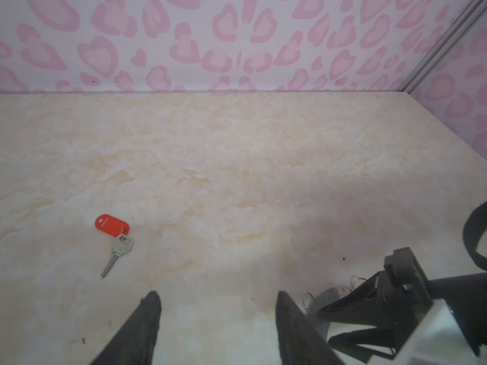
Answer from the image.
Query: Do I correct left or right to get aligned with the red-tagged key at [119, 252]?
Result: left
Query: Along the gripper's pointing direction, would the red-tagged key at [119, 252] lie beyond a 0.06 m advance?
Result: yes
